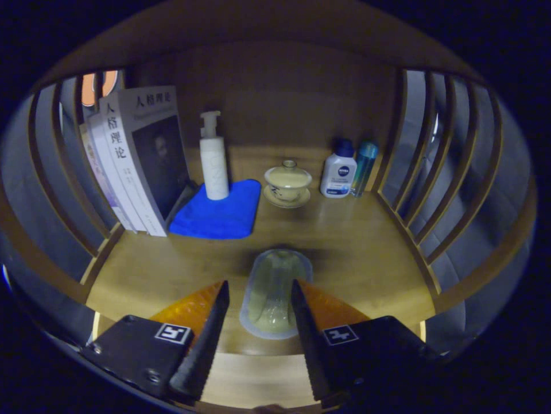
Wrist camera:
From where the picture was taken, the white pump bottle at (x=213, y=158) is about 11.4 inches away.
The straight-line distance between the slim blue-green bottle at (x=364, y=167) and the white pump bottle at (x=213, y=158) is 11.3 inches.
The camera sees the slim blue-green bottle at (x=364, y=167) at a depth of 13.2 inches.
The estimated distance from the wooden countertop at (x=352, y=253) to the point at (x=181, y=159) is 14.0 inches.
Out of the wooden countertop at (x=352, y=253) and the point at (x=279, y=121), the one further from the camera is the point at (x=279, y=121).
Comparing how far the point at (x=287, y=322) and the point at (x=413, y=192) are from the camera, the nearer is the point at (x=287, y=322).
